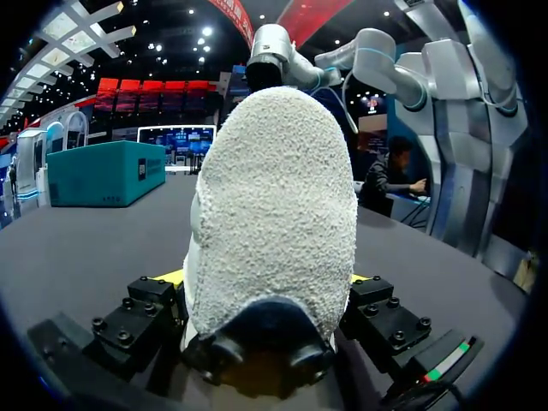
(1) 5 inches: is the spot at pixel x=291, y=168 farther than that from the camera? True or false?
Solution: false
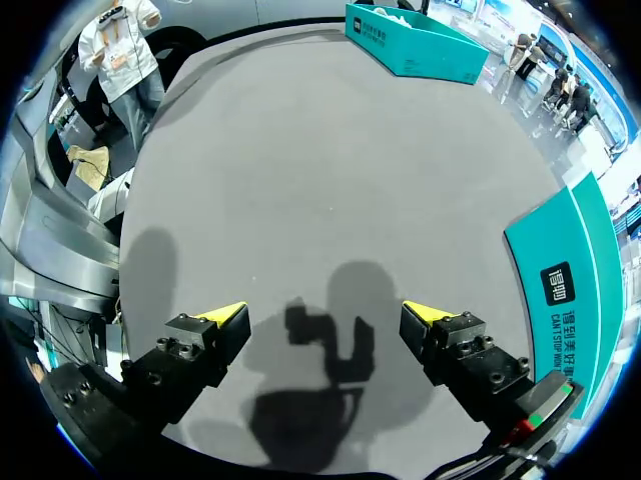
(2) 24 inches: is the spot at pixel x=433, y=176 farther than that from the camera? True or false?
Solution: false
